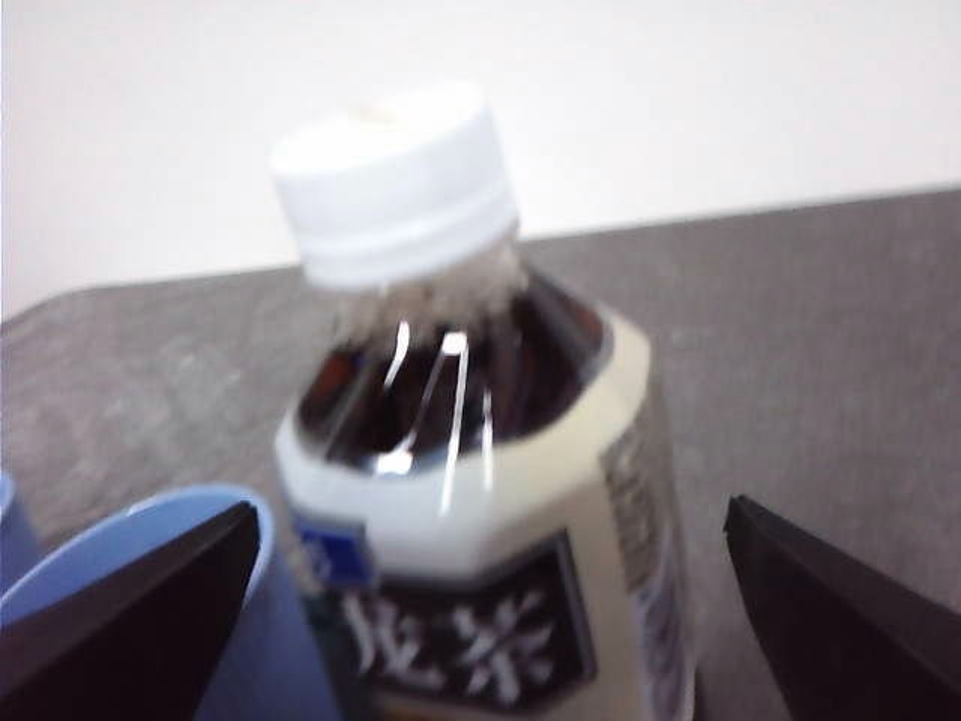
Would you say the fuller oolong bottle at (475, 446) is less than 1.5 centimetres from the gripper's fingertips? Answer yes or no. No.
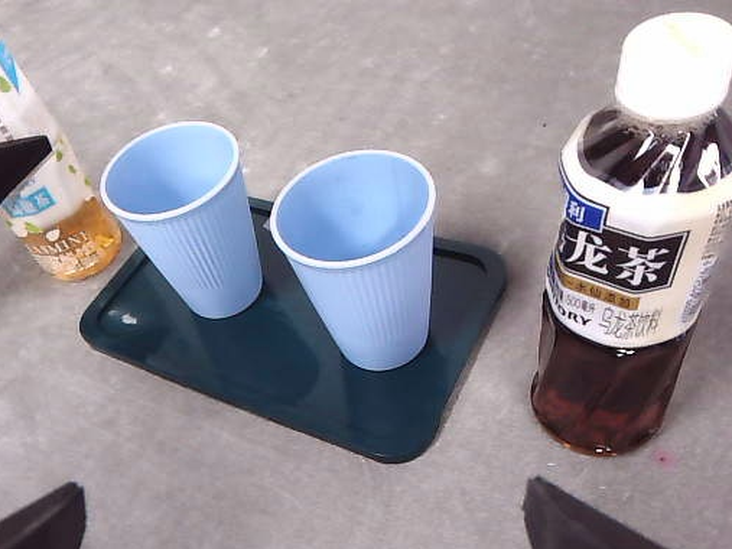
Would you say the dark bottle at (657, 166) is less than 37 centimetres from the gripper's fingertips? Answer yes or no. Yes.
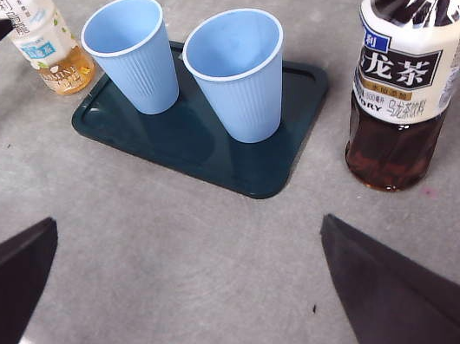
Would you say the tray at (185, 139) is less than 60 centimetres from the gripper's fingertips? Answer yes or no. Yes.
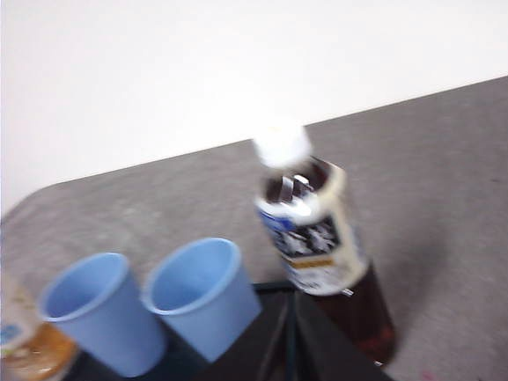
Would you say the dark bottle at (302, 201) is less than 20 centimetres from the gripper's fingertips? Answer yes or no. Yes.
